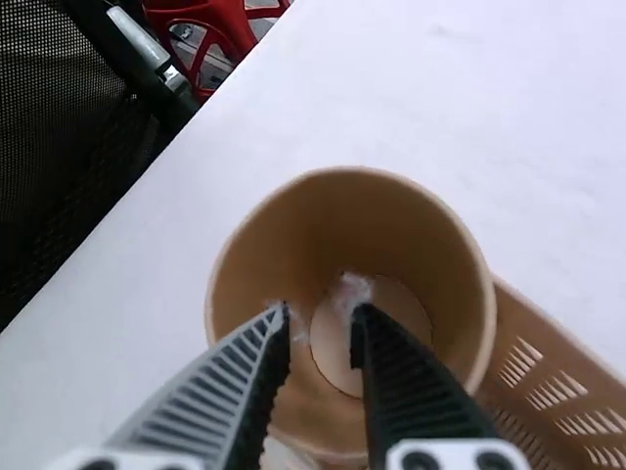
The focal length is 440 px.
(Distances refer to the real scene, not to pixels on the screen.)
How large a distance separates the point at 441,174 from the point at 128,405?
0.283 m

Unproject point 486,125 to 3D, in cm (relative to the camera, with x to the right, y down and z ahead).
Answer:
(12.5, -8.1, 32.2)

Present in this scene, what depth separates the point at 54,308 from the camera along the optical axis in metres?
0.384

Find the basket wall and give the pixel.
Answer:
[537, 381]

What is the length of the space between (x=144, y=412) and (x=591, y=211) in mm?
285

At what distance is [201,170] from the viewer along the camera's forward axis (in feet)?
1.291

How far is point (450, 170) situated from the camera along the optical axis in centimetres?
31.7

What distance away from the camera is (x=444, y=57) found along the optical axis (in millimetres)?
357

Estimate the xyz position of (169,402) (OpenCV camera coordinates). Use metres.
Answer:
(-0.030, 0.034, 0.091)

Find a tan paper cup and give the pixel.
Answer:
(411, 235)

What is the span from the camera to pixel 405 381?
0.098 metres

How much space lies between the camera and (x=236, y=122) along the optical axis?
403mm

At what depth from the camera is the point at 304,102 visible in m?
0.386

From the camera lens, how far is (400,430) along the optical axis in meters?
0.085

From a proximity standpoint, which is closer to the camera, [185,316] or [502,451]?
[502,451]

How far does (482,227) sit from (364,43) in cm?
20.1

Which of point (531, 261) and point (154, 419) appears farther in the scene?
point (531, 261)

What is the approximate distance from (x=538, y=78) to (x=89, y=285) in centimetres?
39.4
